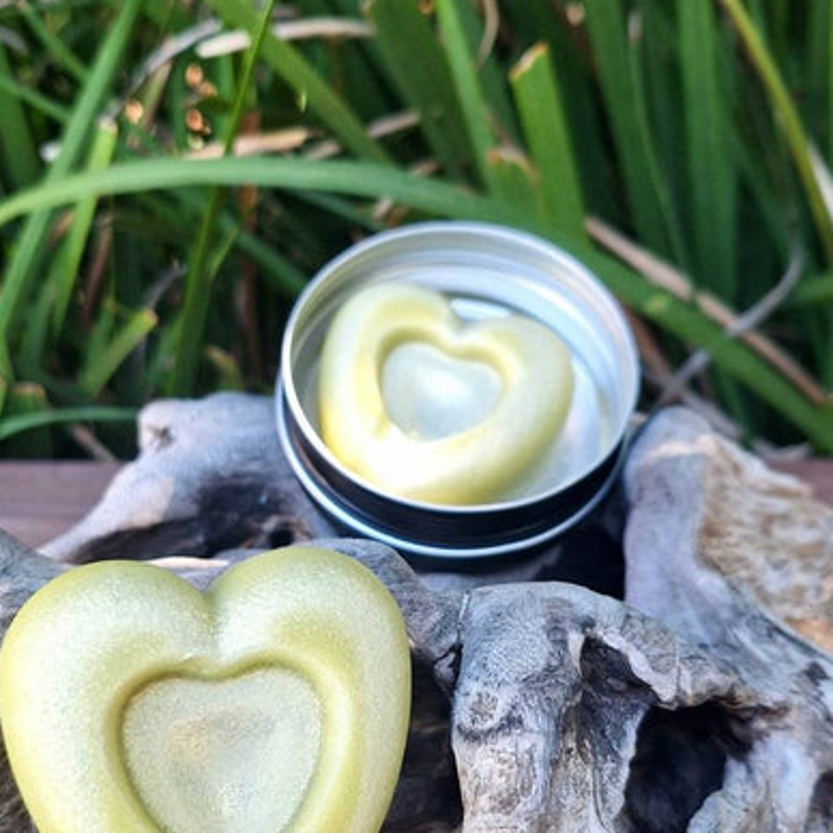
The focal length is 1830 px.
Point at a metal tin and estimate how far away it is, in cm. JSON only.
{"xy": [475, 297], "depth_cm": 33.7}
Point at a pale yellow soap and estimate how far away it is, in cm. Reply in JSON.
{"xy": [209, 746], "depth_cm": 26.0}
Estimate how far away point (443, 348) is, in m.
0.316
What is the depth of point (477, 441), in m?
0.301
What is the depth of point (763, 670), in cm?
29.1
